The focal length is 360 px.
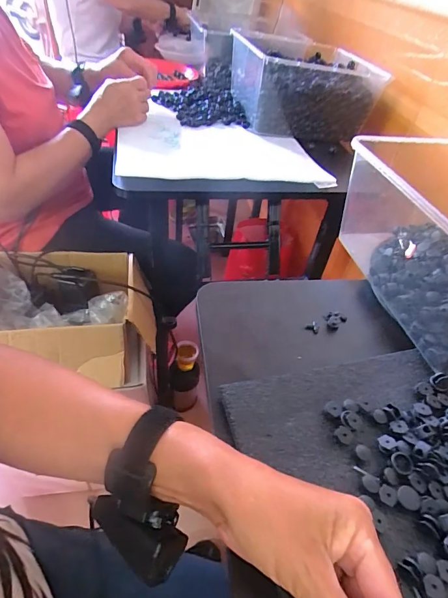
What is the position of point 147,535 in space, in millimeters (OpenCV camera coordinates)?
(-53, 163, 252)

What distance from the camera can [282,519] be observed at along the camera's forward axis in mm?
205

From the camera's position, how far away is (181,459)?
0.230m

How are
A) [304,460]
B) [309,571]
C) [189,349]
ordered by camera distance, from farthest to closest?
[189,349] → [304,460] → [309,571]

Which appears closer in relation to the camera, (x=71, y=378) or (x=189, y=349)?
(x=71, y=378)

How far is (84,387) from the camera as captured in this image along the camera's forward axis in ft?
0.869

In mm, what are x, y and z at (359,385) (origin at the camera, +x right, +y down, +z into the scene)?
(129, 83, 346)

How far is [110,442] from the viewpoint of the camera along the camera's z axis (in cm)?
24.6

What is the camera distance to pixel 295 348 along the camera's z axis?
0.388 m

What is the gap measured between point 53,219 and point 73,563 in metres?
0.592

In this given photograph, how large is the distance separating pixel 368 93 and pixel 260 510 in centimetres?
88.5

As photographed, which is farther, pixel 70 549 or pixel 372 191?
pixel 372 191

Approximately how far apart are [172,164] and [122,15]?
1085 millimetres

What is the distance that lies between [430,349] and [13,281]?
0.672 metres

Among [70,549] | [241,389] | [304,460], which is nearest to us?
[304,460]

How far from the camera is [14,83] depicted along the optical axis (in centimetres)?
65.4

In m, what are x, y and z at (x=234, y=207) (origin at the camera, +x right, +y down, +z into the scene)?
(0.049, -0.440, 1.749)

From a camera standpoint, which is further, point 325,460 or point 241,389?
point 241,389

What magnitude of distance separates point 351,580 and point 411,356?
0.760ft

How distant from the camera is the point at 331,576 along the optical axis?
193mm

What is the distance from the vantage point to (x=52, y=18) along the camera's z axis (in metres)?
1.320

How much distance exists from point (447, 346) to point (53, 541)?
1.464 ft

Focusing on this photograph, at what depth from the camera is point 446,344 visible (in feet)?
1.201
